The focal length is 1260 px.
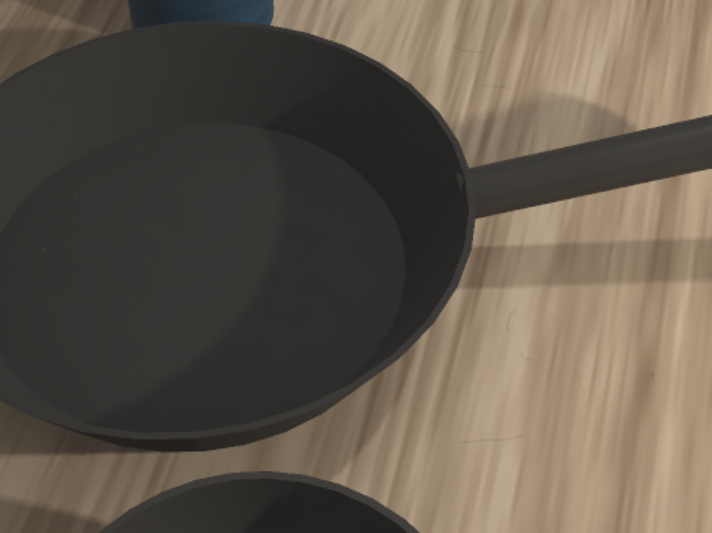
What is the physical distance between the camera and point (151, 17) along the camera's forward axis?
641 millimetres

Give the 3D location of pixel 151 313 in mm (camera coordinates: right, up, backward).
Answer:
(-87, -20, -535)

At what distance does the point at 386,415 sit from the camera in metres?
0.51

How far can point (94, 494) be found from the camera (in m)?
0.48

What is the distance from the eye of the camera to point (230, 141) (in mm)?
607

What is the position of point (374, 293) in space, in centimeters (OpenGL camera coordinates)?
(0.8, -1.2, -54.3)

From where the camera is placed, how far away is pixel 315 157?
0.60 metres

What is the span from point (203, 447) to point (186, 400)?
0.03 metres

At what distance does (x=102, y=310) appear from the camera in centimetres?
53.6

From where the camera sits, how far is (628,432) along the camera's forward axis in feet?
1.65

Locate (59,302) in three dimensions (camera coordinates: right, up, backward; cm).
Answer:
(-12.9, -1.6, -53.9)

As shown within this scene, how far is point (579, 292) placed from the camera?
1.804 ft

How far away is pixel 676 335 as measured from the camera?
0.53 metres
